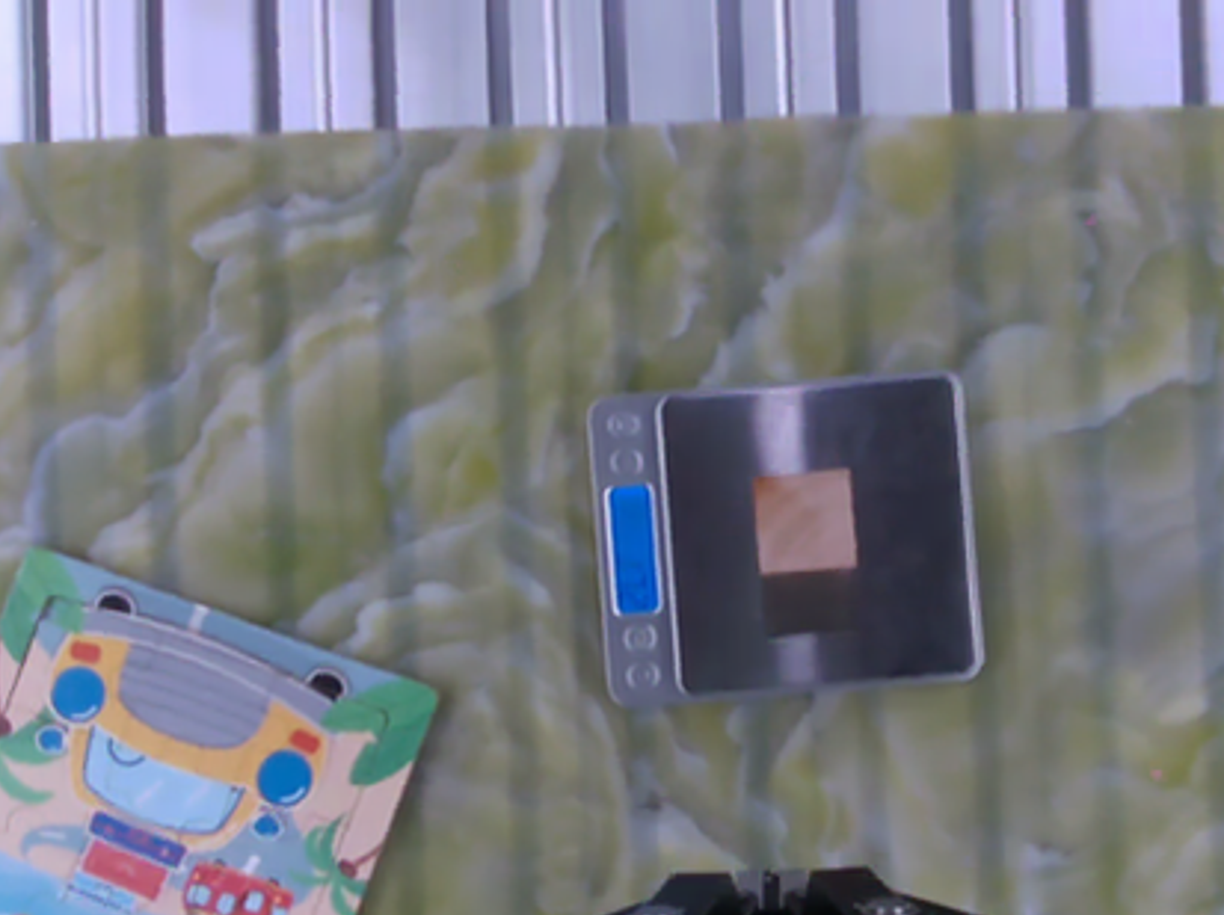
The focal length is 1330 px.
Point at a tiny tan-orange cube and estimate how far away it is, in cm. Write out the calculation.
Location: (807, 513)
Edges: (802, 474), (808, 569)
Size in pixels = sqrt((808 - 802)^2 + (569 - 474)^2) = 95 px
Actual size ≈ 3.0 cm
Depth = focal length * actual size / size in pixels = 1330 * 3.0 / 95 = 42.0 cm
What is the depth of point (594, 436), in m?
0.459
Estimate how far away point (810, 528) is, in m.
0.423
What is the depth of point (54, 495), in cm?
46.6
